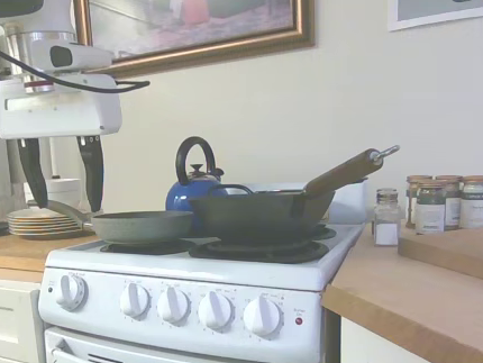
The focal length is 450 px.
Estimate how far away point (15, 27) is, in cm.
52.6
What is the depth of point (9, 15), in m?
0.475
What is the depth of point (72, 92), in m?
0.548
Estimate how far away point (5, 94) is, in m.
0.600
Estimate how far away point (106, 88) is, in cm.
53.2
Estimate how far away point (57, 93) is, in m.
0.559
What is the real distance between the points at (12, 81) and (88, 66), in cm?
13.4
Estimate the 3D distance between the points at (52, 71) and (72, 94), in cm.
3.5
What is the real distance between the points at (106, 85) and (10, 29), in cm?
13.1
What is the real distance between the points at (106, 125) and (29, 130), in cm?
12.8
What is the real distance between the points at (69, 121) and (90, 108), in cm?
3.9
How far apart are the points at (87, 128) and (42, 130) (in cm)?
7.6
